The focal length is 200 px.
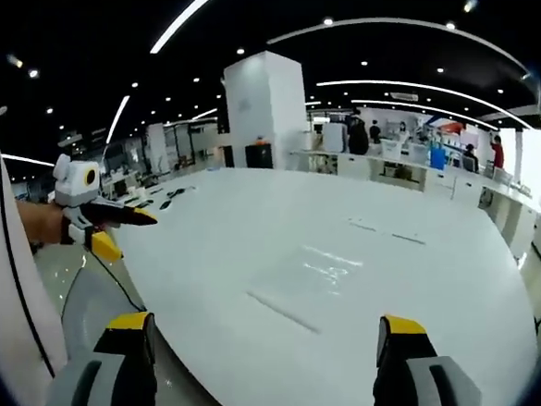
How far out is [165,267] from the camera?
43.4 cm

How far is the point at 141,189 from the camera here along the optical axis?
113.9 cm

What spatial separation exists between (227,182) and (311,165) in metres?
2.591

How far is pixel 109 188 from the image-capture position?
150.14 inches

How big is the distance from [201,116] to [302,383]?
6.716 meters

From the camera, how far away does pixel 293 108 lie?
3048 mm

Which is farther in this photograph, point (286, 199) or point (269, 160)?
point (269, 160)

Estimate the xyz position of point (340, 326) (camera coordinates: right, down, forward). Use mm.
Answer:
(115, 195, 253)

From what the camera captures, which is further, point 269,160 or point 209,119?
point 209,119

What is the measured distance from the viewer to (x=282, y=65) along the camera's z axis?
2.676 meters

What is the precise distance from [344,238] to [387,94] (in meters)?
6.689

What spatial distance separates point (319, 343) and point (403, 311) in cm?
17.0

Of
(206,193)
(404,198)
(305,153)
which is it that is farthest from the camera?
(305,153)

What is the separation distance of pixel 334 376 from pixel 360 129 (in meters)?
2.672

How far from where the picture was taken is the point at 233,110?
3232 millimetres

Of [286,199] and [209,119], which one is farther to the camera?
[209,119]

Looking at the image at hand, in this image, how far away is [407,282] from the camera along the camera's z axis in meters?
0.312

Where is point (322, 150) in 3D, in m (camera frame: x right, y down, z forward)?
(0.748, -0.775, 2.706)

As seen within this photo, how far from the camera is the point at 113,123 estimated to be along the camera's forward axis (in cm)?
394.2

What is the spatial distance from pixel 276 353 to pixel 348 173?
2479mm

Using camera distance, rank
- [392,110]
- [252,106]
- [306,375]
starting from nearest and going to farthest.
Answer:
[306,375], [252,106], [392,110]

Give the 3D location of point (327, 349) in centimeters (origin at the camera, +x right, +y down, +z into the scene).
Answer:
(8.7, 21.1, 21.9)

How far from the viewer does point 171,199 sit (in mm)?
1035
